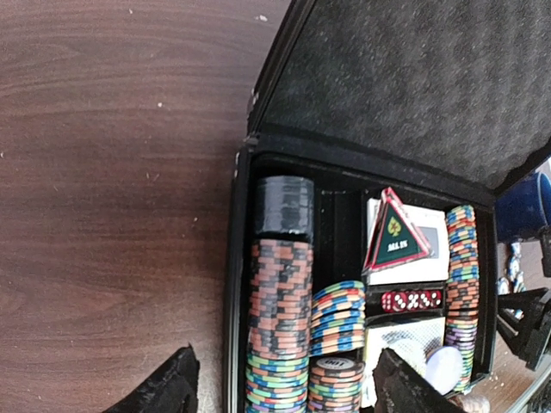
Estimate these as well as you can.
From the lens, the spot at (438, 310) is about 9.1 inches away.
The spot at (278, 56) appears at a camera distance of 5.3 inches.
The segment joining the spot at (162, 212) and the spot at (127, 308) has a length of 2.7 inches.
The spot at (445, 130) lies at roughly 7.7 inches from the camera.
The direct distance between the spot at (445, 130) and the spot at (438, 310) works out to 6.2 inches.
The estimated depth of the spot at (127, 308) from the camera is 6.4 inches.
